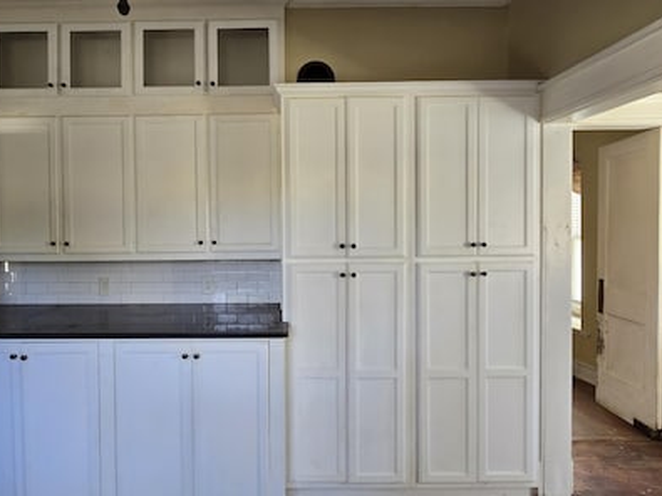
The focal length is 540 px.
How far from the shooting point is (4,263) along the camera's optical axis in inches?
125

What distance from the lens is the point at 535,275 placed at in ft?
9.26

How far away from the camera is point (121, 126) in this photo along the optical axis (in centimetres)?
294

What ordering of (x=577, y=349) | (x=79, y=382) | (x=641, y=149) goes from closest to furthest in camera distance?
(x=79, y=382) < (x=641, y=149) < (x=577, y=349)

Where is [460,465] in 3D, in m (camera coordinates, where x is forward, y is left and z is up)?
(2.81, -0.64, -1.10)

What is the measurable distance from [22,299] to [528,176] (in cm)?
301

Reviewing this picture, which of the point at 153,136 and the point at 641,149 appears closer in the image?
the point at 153,136

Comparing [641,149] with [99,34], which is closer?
[99,34]

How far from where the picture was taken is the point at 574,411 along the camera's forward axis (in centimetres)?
435

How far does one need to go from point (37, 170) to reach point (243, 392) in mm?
1727

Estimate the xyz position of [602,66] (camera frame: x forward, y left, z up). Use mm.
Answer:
(2357, -1103, 749)

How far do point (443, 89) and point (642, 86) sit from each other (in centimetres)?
87

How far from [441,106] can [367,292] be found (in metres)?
1.00

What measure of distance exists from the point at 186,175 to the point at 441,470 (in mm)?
2072

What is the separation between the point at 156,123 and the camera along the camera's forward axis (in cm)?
296

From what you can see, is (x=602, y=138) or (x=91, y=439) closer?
(x=91, y=439)

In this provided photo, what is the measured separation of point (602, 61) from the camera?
7.72ft

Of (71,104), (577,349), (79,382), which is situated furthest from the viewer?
(577,349)

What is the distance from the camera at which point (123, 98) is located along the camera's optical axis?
9.68ft

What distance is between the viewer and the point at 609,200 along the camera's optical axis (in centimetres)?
429

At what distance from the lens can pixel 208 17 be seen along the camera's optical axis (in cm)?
299

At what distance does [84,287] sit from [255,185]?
1286mm

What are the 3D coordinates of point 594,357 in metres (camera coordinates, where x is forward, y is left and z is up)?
(5.03, -2.29, -0.97)
